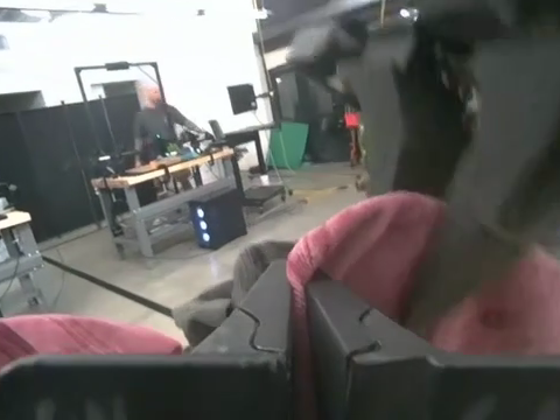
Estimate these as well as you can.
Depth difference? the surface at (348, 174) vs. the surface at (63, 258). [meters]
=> 1.20
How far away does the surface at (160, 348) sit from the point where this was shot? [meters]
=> 0.30
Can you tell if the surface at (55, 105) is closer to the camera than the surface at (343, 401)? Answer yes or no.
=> No.
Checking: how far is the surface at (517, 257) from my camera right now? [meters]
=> 0.11
